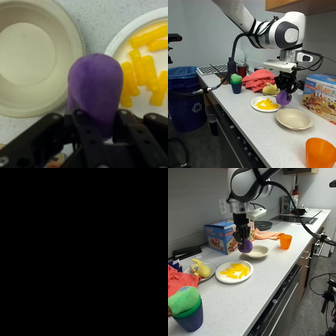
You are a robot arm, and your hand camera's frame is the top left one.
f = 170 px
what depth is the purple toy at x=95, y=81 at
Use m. 0.122 metres
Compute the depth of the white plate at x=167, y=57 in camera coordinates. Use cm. 25.5 centimetres
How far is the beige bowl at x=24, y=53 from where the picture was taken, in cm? 22.8 centimetres
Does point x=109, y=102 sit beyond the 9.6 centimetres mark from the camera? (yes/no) Yes
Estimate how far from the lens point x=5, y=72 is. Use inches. 9.1 inches
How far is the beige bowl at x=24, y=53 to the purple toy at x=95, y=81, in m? 0.145 metres
